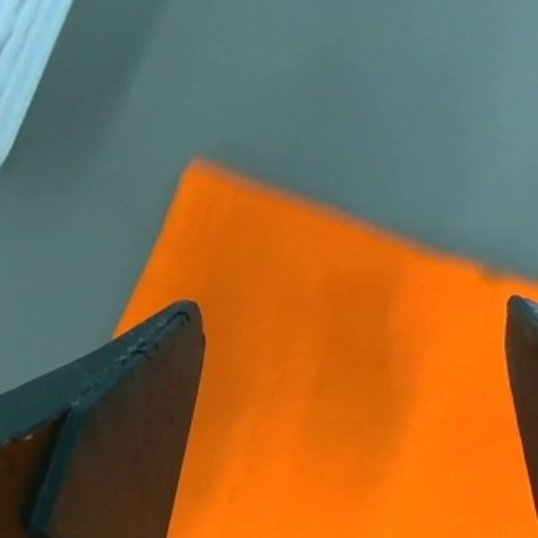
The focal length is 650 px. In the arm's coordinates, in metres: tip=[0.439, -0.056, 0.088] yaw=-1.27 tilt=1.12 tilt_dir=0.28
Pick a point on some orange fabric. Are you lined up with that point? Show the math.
Orange fabric: pixel (355, 490)
Spot straight below the gripper: (342, 339)
Gap right in the image ≈ 0.004 m
Gap up in the image ≈ -0.046 m
Image right, in the arm's axes = (cos(yaw), sin(yaw)) = (cos(-1.27), sin(-1.27)) = (0.296, -0.955)
Image up, in the arm's axes = (-sin(yaw), cos(yaw)) = (0.955, 0.296)
Move = gap right * image right + gap up * image up = 0.004 * (0.296, -0.955) + (-0.046) * (0.955, 0.296) = (-0.043, -0.017) m
Goal = tip + move = (0.439, -0.056) + (-0.043, -0.017) = (0.396, -0.073) m
Distance to move = sqrt((-0.043)^2 + (-0.017)^2) = 0.046 m
Lined up (within 0.02 m)? 0.046 >= 0.02, so no
